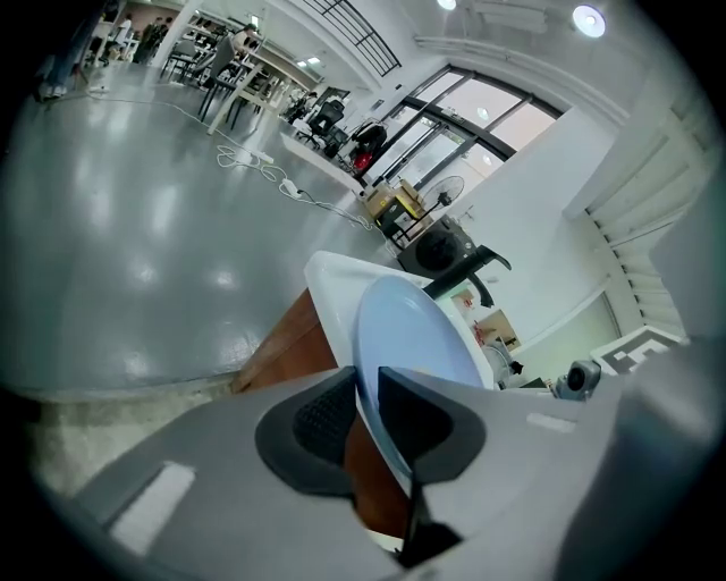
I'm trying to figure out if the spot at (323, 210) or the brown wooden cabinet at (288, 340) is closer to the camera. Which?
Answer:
In the depth comparison of the spot at (323, 210) and the brown wooden cabinet at (288, 340), the closer one is the brown wooden cabinet at (288, 340).
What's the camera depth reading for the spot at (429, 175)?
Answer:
From the look of it, the spot at (429, 175) is 2.93 m from the camera.
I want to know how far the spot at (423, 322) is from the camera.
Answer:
The distance between the camera and the spot at (423, 322) comes out to 0.21 m.
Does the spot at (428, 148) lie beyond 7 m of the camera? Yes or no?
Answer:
no
